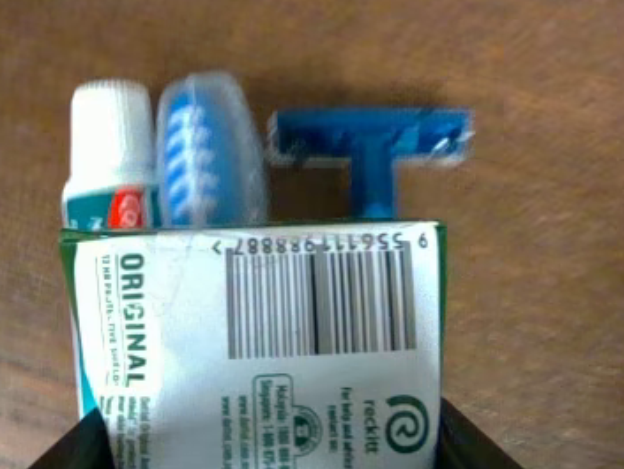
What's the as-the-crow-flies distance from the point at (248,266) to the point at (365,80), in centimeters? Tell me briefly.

Straight-line distance, the point at (248,266) to the point at (365,80): 7.3 centimeters.

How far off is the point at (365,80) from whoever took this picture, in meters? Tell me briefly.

Along the camera's viewing axis, the point at (365,80) is 0.138 meters out.

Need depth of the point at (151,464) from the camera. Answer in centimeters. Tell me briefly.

From the viewpoint of this photo, the point at (151,464) is 7.9 centimeters away.

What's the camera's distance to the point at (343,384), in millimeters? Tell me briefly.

In camera coordinates, the point at (343,384) has a depth of 82 millimeters.

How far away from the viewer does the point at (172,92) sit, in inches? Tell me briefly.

From the lens, the point at (172,92) is about 4.6 inches away.

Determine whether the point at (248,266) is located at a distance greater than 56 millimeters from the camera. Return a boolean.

true

